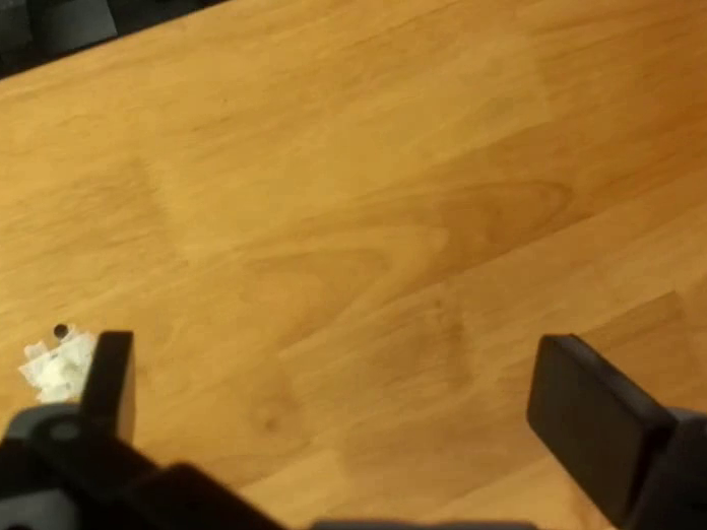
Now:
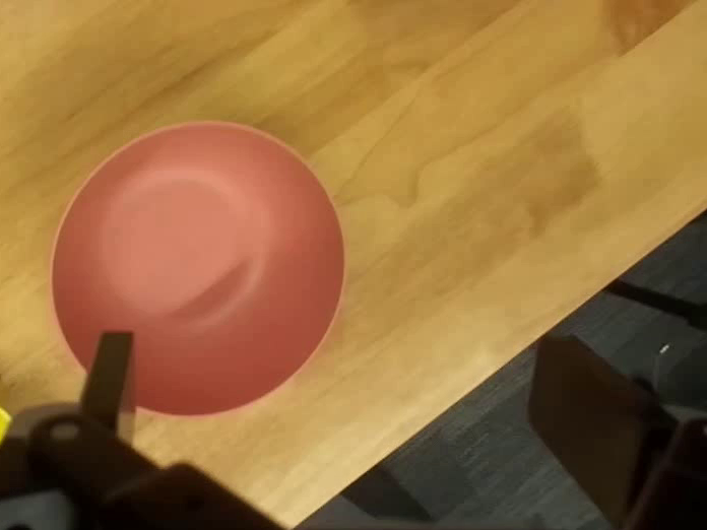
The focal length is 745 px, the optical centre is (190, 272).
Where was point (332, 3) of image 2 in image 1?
[324, 458]
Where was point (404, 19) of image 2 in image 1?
[387, 481]
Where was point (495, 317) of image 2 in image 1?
out of view
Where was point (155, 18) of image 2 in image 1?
[163, 448]
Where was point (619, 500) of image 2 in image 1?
on the gripper
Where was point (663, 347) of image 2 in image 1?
out of view
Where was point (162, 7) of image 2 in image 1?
[171, 439]
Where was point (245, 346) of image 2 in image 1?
out of view
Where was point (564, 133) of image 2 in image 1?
out of view
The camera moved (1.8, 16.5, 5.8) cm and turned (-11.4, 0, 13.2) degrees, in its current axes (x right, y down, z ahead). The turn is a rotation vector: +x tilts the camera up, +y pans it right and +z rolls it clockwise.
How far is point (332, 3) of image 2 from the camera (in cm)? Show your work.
Match in image 1: (324, 458)
Lens distortion: small
Corrected for the turn = (324, 458) rotated by (11.4, 0, -13.2) degrees = (342, 273)
Disparity in y = 273 - 3 = 270 px
Pixels from centre = 273 - 272 = 1 px
Depth = (focal length · move down - pixels from centre · move ahead) / disparity = (745 · 16.5 - 1 · 5.8) / 270 = (12292.5 - 5.8) / 270 = 12286.7 / 270 = 45.5 cm
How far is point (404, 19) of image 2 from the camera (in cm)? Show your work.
Match in image 1: (387, 481)
Lens distortion: small
Corrected for the turn = (387, 481) rotated by (11.4, 0, -13.2) degrees = (406, 281)
Disparity in y = 281 - 19 = 262 px
Pixels from centre = 281 - 272 = 9 px
Depth = (focal length · move down - pixels from centre · move ahead) / disparity = (745 · 16.5 - 9 · 5.8) / 262 = (12292.5 - 52.2) / 262 = 12240.3 / 262 = 46.7 cm
